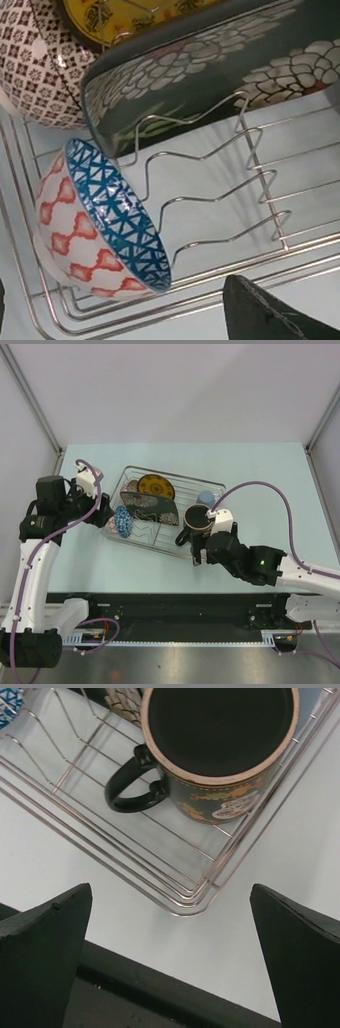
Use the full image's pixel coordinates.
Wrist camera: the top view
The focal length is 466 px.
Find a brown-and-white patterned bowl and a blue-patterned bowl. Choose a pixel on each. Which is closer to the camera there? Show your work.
Brown-and-white patterned bowl: pixel (31, 52), depth ≈ 28.8 cm
Blue-patterned bowl: pixel (102, 235), depth ≈ 24.4 cm
Depths: 24.4 < 28.8
Answer: blue-patterned bowl
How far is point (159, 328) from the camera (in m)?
0.380
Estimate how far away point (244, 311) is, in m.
0.130
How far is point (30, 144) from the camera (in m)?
0.397
